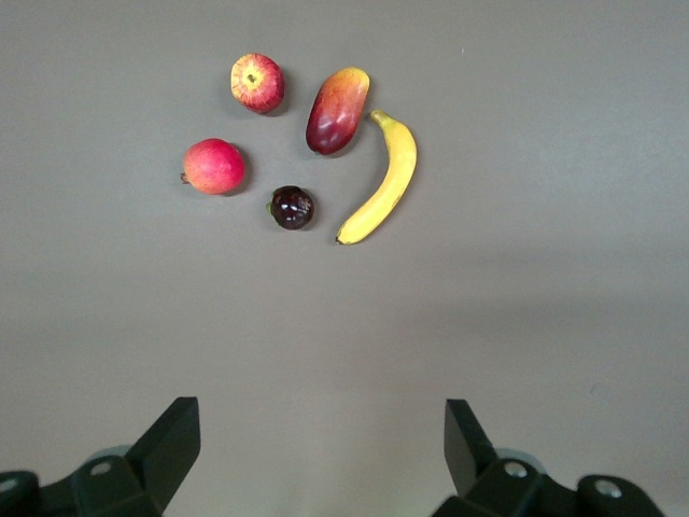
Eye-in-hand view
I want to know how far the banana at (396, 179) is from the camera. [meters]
0.562 m
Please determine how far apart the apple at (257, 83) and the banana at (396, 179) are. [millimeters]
218 mm
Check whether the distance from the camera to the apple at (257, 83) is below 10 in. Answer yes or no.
No
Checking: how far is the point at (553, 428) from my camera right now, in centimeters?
63.4 cm
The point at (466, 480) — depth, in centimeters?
12.4 cm
